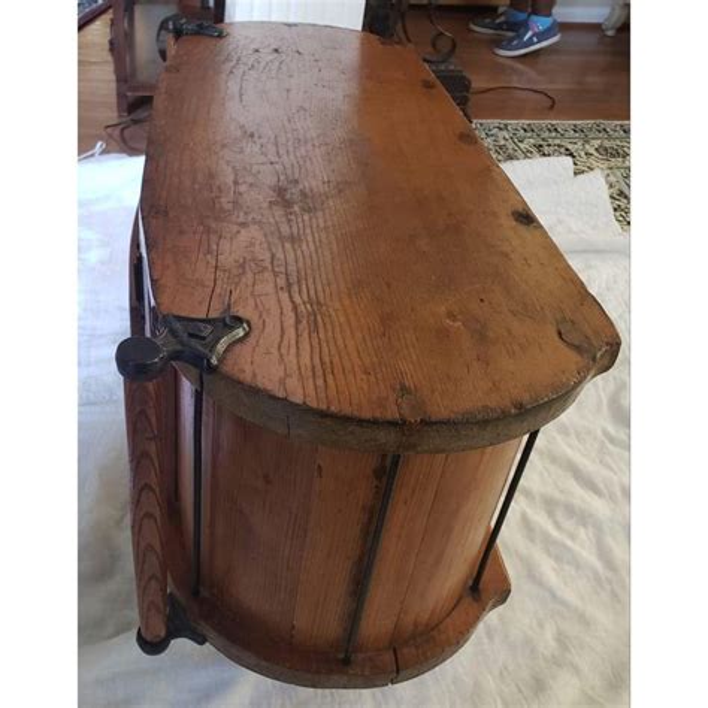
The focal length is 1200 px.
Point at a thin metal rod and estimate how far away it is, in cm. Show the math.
Location: (197, 493)
Edge pixels: (194, 595), (200, 374)
Size in the image = sqrt((200 - 194)**2 + (595 - 374)**2) = 221 px
Real size ~ 27.3 cm
Depth = focal length * real size / size in the image = 1200 * 27.3 / 221 = 148.2 cm
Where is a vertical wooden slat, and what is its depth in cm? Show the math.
Location: (148, 496)
Edge pixels: (148, 383), (151, 640)
Size in the image = sqrt((151 - 148)**2 + (640 - 383)**2) = 257 px
Real size ~ 30.0 cm
Depth = focal length * real size / size in the image = 1200 * 30.0 / 257 = 140.1 cm
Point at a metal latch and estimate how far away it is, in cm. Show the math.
Location: (179, 345)
Edge pixels: (115, 362), (250, 326)
Size in the image = sqrt((250 - 115)**2 + (362 - 326)**2) = 140 px
Real size ~ 14.6 cm
Depth = focal length * real size / size in the image = 1200 * 14.6 / 140 = 125.1 cm
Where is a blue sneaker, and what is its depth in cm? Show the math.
Location: (529, 39)
Edge pixels: (495, 53), (559, 29)
Size in the image = sqrt((559 - 495)**2 + (53 - 29)**2) = 68 px
Real size ~ 24.0 cm
Depth = focal length * real size / size in the image = 1200 * 24.0 / 68 = 423.5 cm
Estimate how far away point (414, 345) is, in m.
1.30
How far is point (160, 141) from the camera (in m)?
1.62
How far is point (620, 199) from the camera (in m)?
2.95
